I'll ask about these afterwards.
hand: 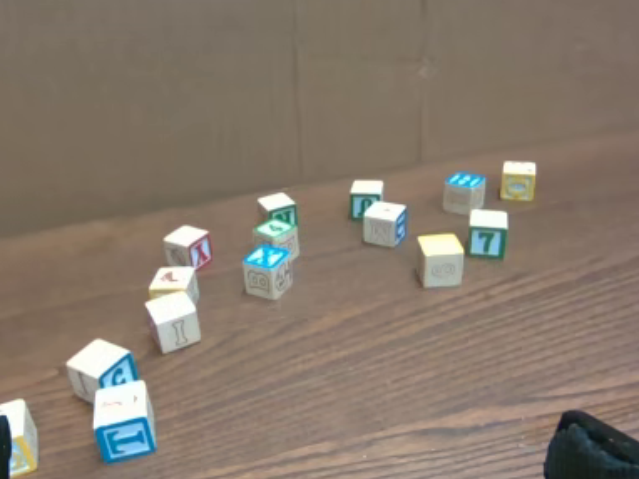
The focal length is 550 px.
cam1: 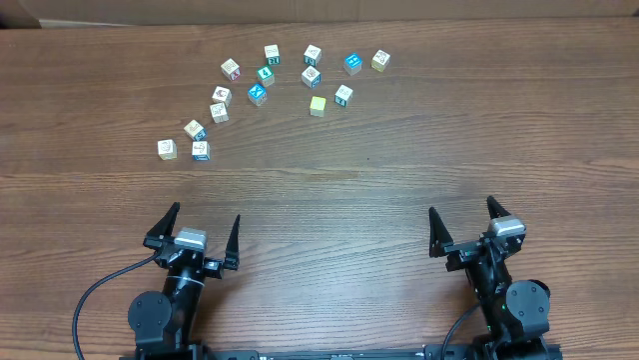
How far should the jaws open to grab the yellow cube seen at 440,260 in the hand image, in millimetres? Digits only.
36

